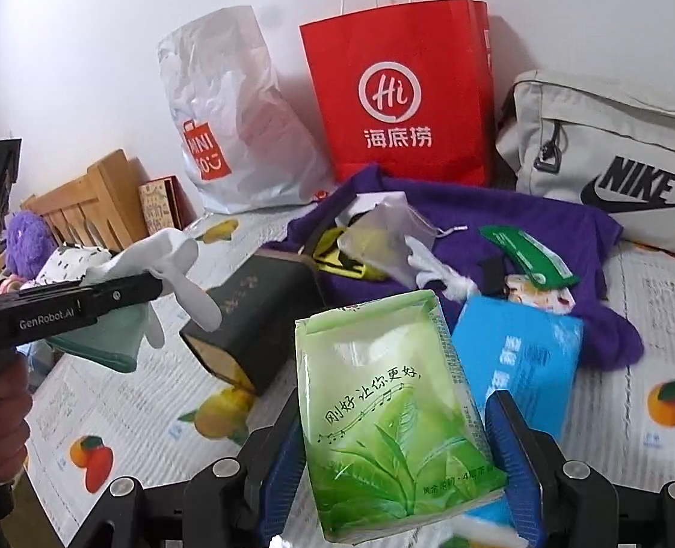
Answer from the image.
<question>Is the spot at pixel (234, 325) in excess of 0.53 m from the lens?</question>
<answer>No</answer>
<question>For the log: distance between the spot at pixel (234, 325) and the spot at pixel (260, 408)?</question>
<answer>That's roughly 0.073 m.</answer>
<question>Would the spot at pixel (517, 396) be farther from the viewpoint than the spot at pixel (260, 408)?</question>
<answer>No</answer>
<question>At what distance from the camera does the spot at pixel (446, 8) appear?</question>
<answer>0.337 m, roughly.</answer>
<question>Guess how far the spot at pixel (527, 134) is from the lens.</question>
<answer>Looks like 0.386 m.</answer>
